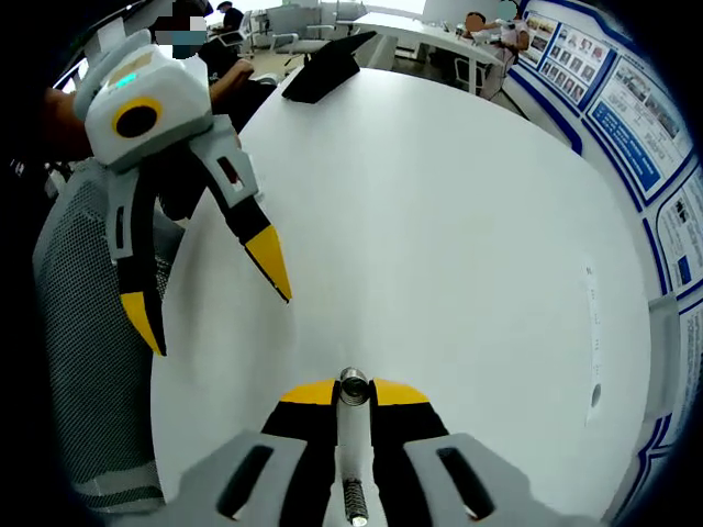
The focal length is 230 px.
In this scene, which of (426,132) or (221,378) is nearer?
(221,378)

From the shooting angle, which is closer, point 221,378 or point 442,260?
point 221,378

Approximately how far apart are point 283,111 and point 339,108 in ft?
0.302

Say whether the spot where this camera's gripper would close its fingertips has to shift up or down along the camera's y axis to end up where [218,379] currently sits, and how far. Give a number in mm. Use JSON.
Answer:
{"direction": "down", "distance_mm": 32}

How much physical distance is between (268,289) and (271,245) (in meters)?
0.078

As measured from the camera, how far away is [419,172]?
0.861 feet

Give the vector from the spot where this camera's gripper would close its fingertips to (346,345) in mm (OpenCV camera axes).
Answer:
(-12, -2, 58)

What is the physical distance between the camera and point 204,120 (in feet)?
0.293

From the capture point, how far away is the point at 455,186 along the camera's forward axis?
26.1 cm

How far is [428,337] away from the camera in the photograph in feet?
0.627

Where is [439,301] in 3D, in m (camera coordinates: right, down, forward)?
(0.078, 0.027, 0.204)

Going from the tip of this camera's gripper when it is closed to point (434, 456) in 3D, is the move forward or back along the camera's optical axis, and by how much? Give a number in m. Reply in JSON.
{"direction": "back", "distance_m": 0.082}

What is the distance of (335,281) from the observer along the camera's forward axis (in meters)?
0.203

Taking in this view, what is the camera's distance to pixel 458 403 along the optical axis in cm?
17.0

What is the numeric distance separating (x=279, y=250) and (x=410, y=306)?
4.85 inches

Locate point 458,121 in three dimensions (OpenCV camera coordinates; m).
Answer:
(0.190, -0.280, 0.333)

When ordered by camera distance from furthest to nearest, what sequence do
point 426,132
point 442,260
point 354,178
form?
point 426,132
point 354,178
point 442,260

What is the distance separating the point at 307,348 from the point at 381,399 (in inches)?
4.32

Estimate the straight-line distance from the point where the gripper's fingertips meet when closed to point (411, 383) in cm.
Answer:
7.3

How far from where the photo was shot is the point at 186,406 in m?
0.144

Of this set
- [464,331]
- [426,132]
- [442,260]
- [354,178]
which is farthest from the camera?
[426,132]

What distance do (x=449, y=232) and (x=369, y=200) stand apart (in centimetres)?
9.3

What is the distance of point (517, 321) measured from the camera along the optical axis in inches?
7.99

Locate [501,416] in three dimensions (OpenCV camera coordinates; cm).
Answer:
(14.6, 14.5, 16.5)

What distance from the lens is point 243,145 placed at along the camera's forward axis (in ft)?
0.861

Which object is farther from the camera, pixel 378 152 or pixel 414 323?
pixel 378 152

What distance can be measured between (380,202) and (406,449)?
226mm
